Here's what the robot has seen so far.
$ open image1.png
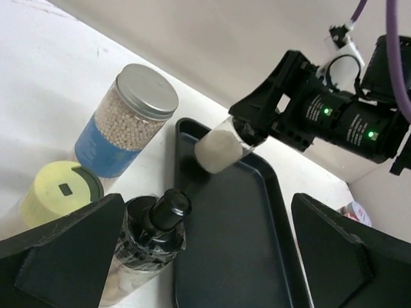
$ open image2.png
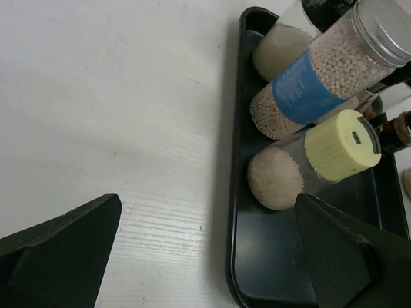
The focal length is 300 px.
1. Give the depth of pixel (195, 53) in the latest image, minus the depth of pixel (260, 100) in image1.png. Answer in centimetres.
-6.2 cm
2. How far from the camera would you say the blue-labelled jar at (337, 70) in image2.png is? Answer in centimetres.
about 23.2 cm
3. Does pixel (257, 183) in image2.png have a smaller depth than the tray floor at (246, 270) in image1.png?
yes
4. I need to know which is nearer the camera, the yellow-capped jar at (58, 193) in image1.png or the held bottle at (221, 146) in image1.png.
the yellow-capped jar
